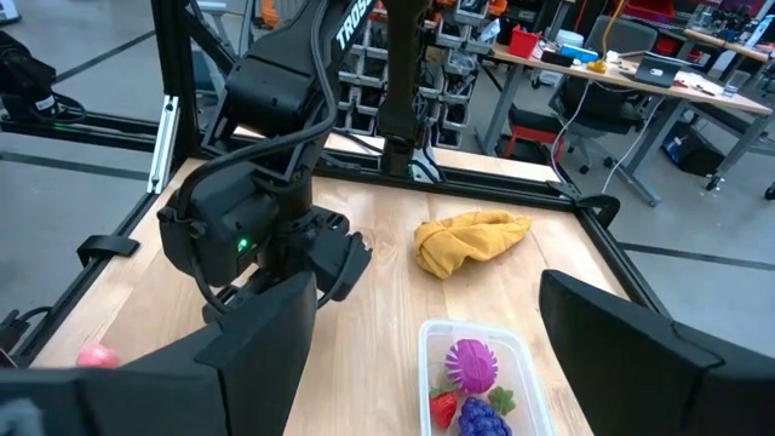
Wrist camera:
Prompt: tell me up or down in the wrist image to point at the purple spiky ball
(a) up
(b) down
Response: (b) down

Prompt: How much more forward travel do the fingers need to be level with the purple spiky ball?
(a) 6.8 cm
(b) 42.4 cm
(c) 12.5 cm
(d) 23.1 cm
Response: (d) 23.1 cm

Prompt: Tell me the sideways offset of the purple spiky ball relative to the end effector.
(a) left 7.5 cm
(b) right 7.5 cm
Response: (b) right 7.5 cm

